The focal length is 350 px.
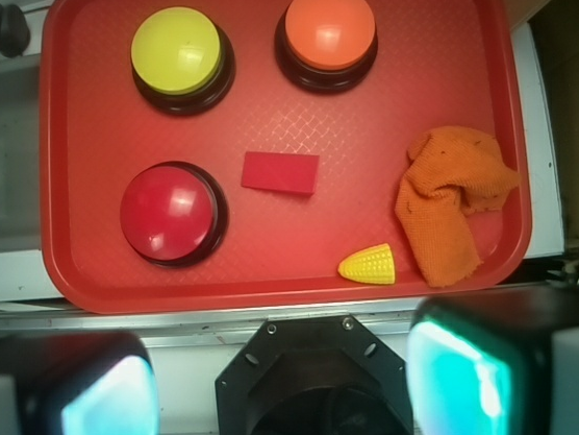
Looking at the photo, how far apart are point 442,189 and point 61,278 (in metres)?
0.319

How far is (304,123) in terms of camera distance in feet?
0.962

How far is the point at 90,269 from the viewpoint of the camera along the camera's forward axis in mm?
286

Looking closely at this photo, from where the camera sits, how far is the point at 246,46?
297 millimetres

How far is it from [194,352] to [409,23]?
0.341m

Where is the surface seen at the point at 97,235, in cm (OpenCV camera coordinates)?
(-16.5, 1.5, 28.8)

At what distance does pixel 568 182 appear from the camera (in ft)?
0.977

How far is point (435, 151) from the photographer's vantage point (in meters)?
0.276

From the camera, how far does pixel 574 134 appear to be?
295 millimetres

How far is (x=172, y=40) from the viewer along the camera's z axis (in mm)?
266

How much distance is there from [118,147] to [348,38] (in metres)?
0.211

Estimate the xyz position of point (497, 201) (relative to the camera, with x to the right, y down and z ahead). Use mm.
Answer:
(176, -13, 286)

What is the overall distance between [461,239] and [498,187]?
0.175ft

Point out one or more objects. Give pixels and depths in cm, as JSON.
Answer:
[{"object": "crumpled orange cloth", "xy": [447, 197], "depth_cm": 27.2}, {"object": "red tray", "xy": [282, 276], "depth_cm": 28.6}, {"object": "red button", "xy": [169, 210], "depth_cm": 25.8}, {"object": "red wedge block", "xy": [280, 171], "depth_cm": 28.7}, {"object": "yellow button", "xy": [177, 51], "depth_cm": 26.6}, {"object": "yellow toy corn", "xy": [370, 266], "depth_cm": 27.7}]

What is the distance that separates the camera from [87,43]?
29.8 cm
